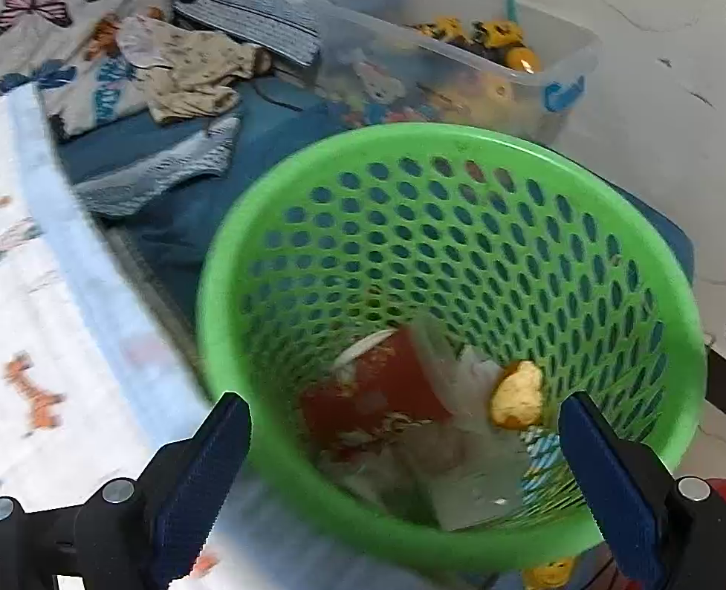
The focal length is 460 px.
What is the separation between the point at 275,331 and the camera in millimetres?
283

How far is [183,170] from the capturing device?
70.5cm

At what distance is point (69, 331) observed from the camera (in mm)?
196

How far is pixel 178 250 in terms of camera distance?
61.8 centimetres

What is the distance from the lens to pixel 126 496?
0.233 ft

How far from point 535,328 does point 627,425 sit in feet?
0.476

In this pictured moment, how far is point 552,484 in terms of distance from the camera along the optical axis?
0.249m

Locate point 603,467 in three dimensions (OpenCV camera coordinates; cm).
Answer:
(5.0, 3.7, 8.3)

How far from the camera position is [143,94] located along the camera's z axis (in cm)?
82.5

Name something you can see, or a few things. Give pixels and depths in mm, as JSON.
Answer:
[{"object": "red cup", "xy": [381, 403], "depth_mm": 310}, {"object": "yellow scrap", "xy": [519, 396], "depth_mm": 350}, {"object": "basket", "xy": [649, 247], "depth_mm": 244}]

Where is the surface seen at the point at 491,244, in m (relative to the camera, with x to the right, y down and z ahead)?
(0.100, -0.040, 0.346)

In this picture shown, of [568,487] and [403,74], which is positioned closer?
[568,487]

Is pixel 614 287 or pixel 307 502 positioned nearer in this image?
pixel 307 502

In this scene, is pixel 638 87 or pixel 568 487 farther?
pixel 638 87

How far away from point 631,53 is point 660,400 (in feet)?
2.231

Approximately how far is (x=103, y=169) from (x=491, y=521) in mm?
834

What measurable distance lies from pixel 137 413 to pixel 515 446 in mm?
276

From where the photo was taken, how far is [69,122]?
0.778 m
